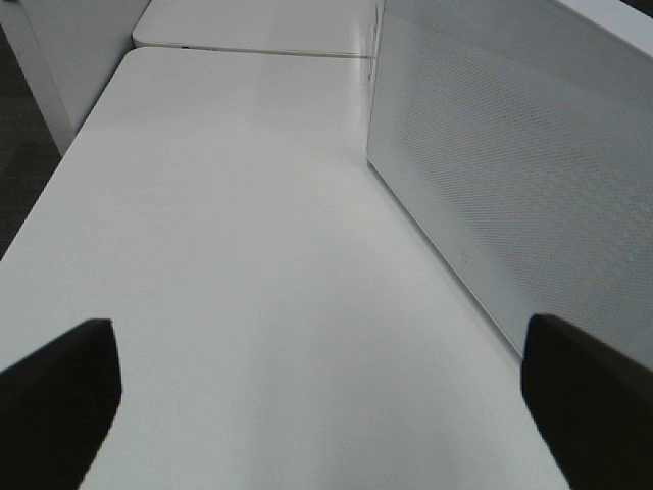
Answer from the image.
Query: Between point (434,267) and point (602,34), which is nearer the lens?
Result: Point (602,34)
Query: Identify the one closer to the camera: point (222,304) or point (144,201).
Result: Point (222,304)
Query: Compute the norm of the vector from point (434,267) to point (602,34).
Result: 238 mm
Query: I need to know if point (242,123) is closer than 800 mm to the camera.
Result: Yes
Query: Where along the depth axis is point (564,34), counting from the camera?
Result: 261 mm
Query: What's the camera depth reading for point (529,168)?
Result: 314 mm
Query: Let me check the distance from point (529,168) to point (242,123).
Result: 350 mm
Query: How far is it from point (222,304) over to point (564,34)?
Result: 304 mm
